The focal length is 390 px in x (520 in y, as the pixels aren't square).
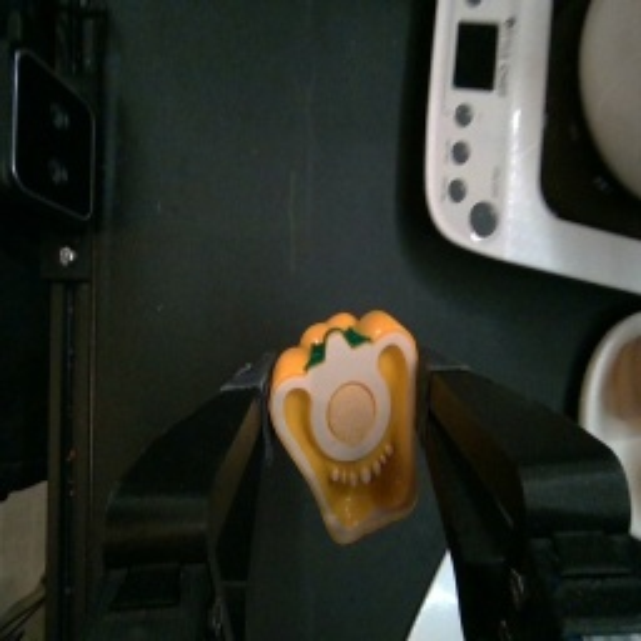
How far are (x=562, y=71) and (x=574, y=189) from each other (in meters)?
0.050

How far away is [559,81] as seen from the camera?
21.9 centimetres

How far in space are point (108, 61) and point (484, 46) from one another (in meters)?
0.223

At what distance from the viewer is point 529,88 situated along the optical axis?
8.60 inches

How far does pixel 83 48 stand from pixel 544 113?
10.64 inches

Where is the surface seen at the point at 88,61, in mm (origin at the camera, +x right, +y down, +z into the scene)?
(-139, -115, 232)

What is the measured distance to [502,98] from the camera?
21.9 centimetres

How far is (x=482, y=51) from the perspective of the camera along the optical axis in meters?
0.219

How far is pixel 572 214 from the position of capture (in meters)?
0.218

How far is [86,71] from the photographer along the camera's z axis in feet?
0.760

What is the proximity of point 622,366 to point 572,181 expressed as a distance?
87 mm

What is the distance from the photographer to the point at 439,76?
0.708 feet

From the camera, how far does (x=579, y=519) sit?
61 millimetres

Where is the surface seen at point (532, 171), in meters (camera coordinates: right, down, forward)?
(0.117, -0.061, 0.218)

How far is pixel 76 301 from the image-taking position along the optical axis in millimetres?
237

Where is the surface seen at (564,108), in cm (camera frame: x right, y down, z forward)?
(13.6, -8.8, 21.9)

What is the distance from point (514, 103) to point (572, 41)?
42 millimetres
